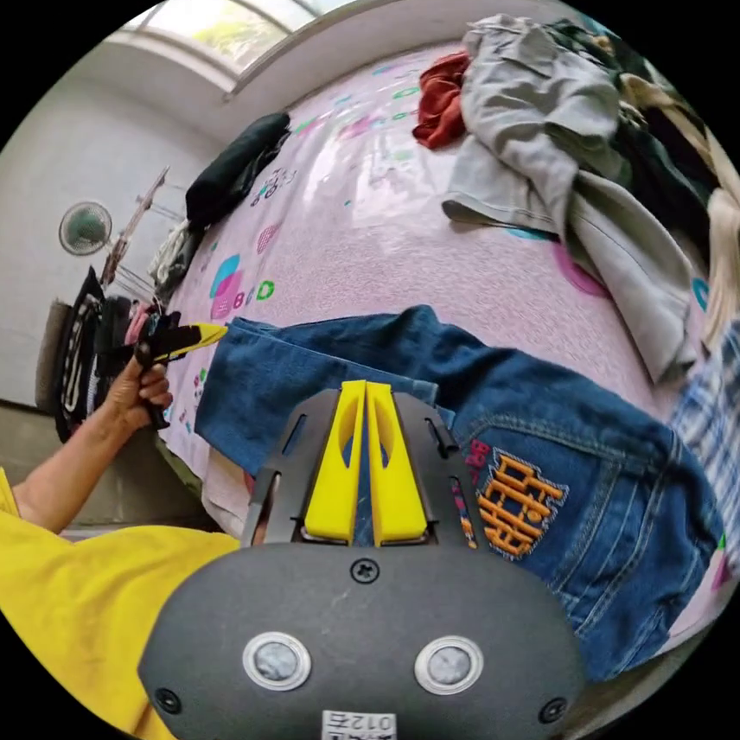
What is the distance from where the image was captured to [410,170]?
1.277 feet

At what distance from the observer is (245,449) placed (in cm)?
35.3

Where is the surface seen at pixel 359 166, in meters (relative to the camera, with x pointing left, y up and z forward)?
(0.020, 0.492, 0.471)

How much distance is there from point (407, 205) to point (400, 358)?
0.286 m

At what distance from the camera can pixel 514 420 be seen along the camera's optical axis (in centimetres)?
20.4

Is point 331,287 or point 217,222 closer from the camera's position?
point 331,287

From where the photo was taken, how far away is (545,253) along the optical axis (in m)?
0.247

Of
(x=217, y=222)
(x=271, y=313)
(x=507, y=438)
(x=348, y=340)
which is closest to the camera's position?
(x=507, y=438)

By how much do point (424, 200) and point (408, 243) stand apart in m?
0.100

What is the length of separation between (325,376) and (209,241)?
3.669ft

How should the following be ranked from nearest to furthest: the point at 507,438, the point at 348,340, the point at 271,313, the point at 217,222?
the point at 507,438
the point at 348,340
the point at 271,313
the point at 217,222

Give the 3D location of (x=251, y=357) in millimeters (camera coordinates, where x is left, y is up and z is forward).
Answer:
(187, 21, 358)

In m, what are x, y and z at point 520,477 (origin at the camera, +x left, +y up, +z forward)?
(-0.142, -0.097, 0.188)

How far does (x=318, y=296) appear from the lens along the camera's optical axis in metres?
0.405

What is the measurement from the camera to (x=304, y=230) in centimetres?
48.6

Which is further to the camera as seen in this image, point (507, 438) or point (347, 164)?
point (347, 164)

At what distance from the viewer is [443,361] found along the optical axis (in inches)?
9.96

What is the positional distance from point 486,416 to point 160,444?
1026 millimetres

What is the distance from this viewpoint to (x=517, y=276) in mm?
261

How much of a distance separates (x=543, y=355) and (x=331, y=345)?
10.18 inches

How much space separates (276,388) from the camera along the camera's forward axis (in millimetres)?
341

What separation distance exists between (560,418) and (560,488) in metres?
0.065
